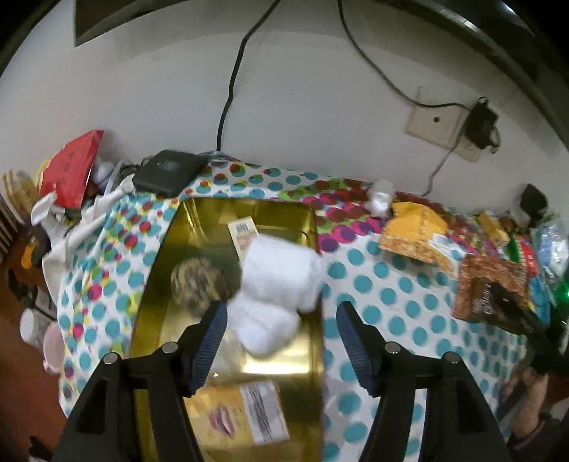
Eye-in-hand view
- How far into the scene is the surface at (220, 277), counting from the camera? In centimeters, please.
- 18.7 centimeters or so.
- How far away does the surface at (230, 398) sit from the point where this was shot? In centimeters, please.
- 13.3 centimeters from the camera.
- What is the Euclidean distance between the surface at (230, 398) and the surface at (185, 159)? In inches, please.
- Somewhere around 14.2 inches.
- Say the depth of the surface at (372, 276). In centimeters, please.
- 24.9 centimeters, roughly.
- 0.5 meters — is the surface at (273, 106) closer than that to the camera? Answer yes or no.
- Yes
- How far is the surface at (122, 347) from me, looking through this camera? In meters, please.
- 0.172 meters or so.
